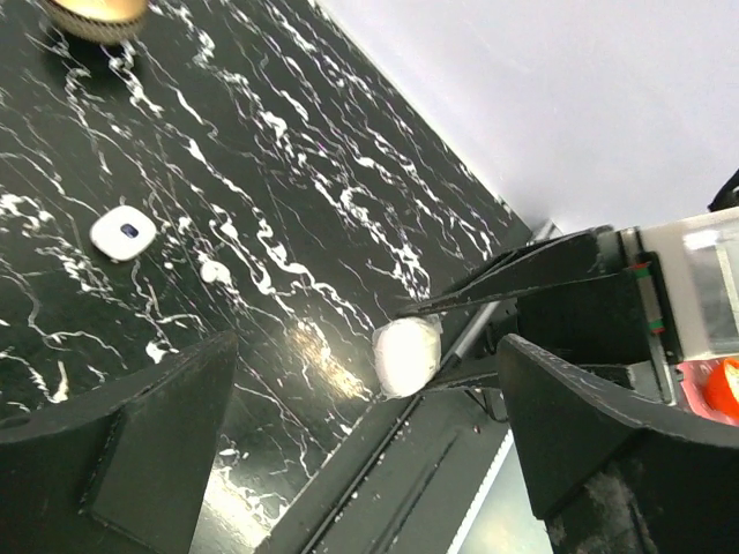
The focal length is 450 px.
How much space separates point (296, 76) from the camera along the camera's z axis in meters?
0.665

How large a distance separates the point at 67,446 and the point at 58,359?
38.8 cm

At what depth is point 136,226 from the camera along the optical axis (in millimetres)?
437

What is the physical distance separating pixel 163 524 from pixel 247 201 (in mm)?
474

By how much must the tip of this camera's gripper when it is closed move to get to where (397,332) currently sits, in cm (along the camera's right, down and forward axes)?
(1.5, 0.7, 7.9)

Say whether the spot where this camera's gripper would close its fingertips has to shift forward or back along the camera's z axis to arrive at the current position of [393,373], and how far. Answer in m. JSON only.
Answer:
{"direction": "forward", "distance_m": 0.075}

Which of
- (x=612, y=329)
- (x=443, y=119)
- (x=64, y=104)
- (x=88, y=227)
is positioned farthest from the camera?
(x=443, y=119)

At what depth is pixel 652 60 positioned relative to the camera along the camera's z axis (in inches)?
23.96

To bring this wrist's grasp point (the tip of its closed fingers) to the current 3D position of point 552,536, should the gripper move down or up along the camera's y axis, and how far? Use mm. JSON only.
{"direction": "down", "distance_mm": 41}

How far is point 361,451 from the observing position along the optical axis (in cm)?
48.0

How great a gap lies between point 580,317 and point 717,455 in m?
0.180

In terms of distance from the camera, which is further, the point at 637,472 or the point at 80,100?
the point at 80,100

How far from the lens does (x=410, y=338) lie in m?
0.229

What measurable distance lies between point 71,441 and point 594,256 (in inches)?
7.43

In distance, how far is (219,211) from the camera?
0.513 meters

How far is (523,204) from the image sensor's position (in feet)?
2.755

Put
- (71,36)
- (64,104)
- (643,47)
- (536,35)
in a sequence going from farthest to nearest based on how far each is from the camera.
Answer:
(536,35) > (643,47) > (71,36) > (64,104)

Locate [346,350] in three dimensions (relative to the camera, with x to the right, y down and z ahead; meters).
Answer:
(-0.028, 0.079, 0.519)

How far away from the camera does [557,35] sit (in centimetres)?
65.3

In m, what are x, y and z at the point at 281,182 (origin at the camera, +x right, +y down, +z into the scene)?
(-0.114, -0.125, 0.571)

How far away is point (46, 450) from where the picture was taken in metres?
0.062

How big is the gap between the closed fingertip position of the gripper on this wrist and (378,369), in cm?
8.6

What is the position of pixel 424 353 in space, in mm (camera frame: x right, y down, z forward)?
(27, 37, 232)

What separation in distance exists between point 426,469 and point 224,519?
220 millimetres

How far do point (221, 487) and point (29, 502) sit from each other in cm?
38.4

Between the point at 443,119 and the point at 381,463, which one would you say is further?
the point at 443,119
